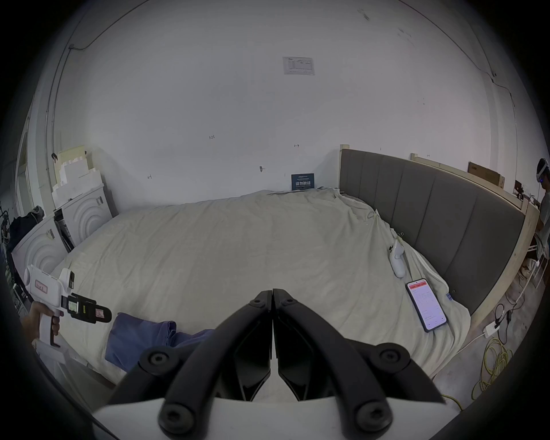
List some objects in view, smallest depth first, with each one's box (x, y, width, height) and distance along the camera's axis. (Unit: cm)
1. white handheld controller: [389, 238, 17, 40]; 40.2 cm
2. dark blue sign: [292, 173, 23, 17]; 121.5 cm

